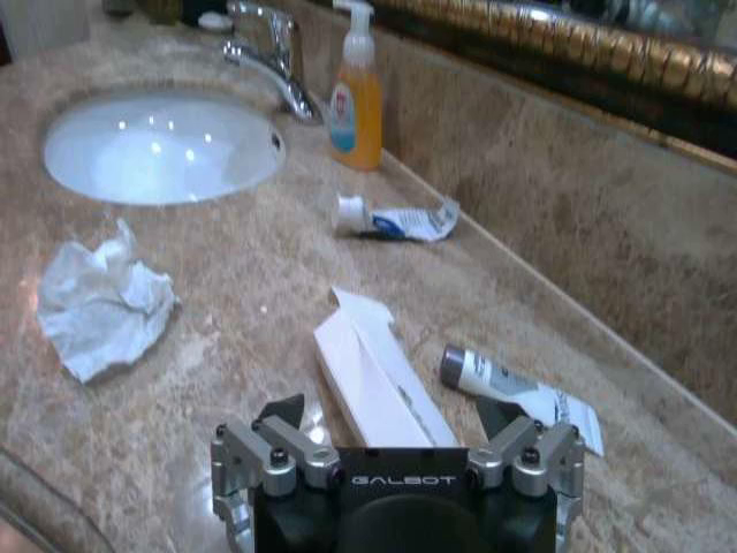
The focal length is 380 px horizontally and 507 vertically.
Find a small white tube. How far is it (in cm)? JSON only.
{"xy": [466, 371], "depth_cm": 26.5}
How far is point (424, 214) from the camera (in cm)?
45.2
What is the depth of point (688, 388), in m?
0.294
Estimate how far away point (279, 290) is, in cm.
33.5
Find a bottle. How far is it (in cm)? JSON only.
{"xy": [354, 123], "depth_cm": 51.6}
